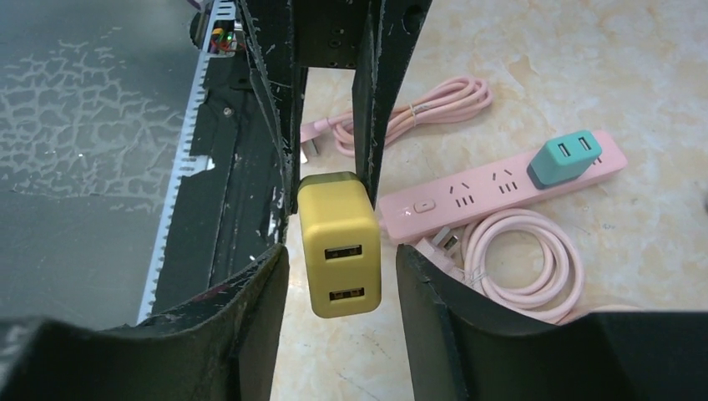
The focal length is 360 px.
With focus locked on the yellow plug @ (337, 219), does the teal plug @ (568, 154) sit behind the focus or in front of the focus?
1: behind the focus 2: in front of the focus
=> 1
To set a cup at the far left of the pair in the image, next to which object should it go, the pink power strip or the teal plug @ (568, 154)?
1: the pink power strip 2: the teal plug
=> 1
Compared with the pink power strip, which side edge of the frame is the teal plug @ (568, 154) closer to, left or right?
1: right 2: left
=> 1
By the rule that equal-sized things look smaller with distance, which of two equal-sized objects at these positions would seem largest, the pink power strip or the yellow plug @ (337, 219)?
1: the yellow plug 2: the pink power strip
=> 1
